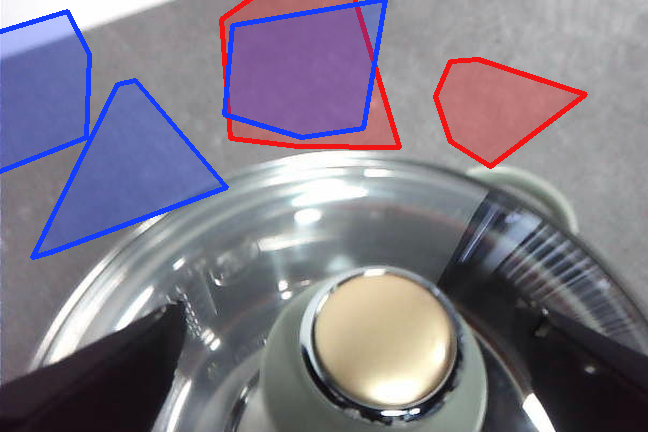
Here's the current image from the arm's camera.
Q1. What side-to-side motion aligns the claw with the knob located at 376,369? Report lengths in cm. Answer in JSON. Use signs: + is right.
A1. {"right_cm": 0.7}

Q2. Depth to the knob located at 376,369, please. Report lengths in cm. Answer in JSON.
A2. {"answer_cm": 13.1}

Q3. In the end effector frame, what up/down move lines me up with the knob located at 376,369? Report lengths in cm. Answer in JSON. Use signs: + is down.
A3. {"down_cm": 1.3}

